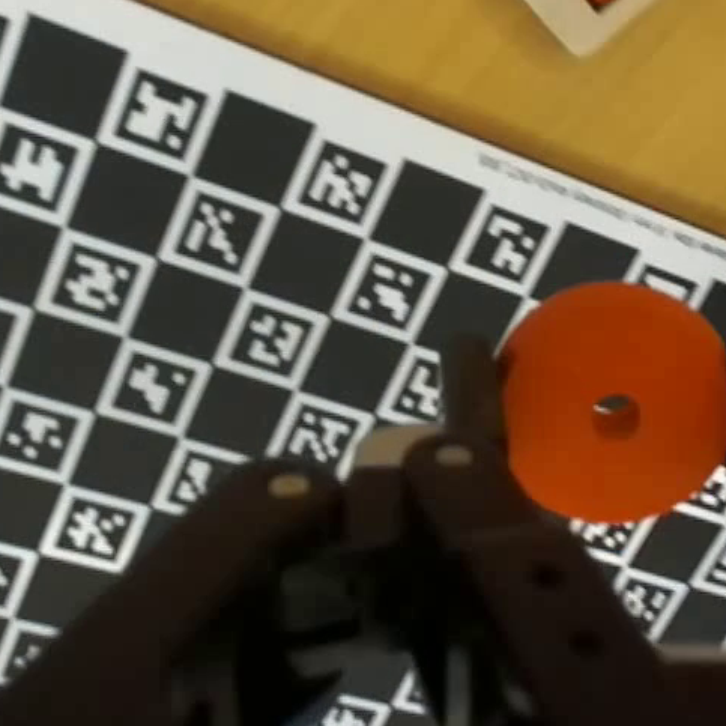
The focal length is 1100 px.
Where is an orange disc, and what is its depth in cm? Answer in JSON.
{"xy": [615, 369], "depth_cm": 15.8}
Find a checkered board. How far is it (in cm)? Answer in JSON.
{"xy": [0, 259], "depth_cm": 22.9}
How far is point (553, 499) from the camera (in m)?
0.160
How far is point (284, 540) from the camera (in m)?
0.109
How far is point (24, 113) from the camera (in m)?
0.218
